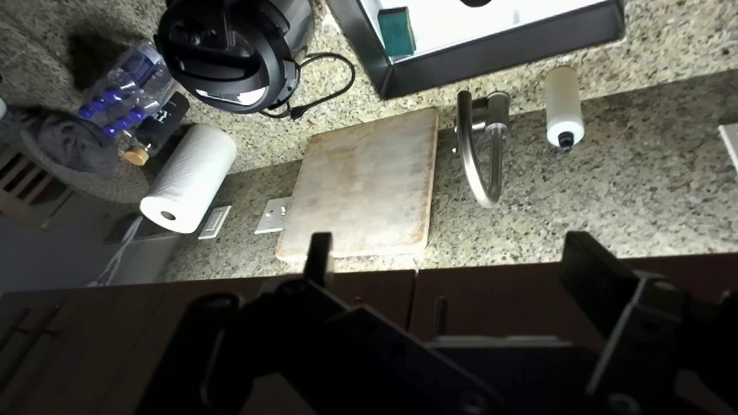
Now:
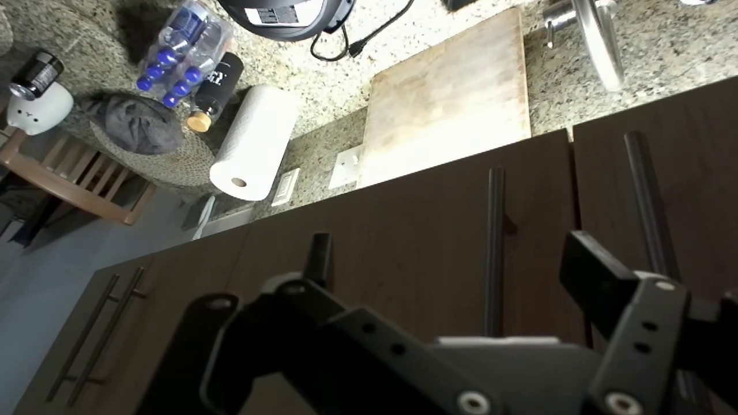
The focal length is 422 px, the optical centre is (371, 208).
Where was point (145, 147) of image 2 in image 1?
[76, 165]
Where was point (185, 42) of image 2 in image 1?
[134, 84]
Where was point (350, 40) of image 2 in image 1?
[292, 105]
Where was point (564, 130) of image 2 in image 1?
[413, 272]
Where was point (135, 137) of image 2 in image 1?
[67, 155]
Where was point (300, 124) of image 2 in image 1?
[238, 163]
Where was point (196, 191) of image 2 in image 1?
[124, 208]
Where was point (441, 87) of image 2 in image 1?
[365, 164]
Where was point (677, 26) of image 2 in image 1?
[549, 157]
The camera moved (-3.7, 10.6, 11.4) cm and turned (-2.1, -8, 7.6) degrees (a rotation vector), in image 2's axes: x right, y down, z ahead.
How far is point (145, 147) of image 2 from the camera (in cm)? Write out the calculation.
Match in image 1: (76, 165)
Lens distortion: small
Corrected for the turn = (76, 165) rotated by (2.1, 8, -7.6) degrees = (152, 186)
Parallax in y = 186 - 147 = 39 px
Pixels from centre = 186 - 208 = -22 px
Depth = (focal length * move down - pixels from centre * move ahead) / parallax = (422 * 10.6 - (-22) * 11.4) / 39 = (4473.2 - (-250.8)) / 39 = 4724 / 39 = 121.1 cm
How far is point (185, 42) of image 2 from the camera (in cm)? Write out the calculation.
Match in image 1: (134, 84)
Lens distortion: small
Corrected for the turn = (134, 84) rotated by (2.1, 8, -7.6) degrees = (190, 103)
Parallax in y = 103 - 42 = 61 px
Pixels from centre = 103 - 208 = -105 px
Depth = (focal length * move down - pixels from centre * move ahead) / parallax = (422 * 10.6 - (-105) * 11.4) / 61 = (4473.2 - (-1197)) / 61 = 5670.2 / 61 = 93.0 cm
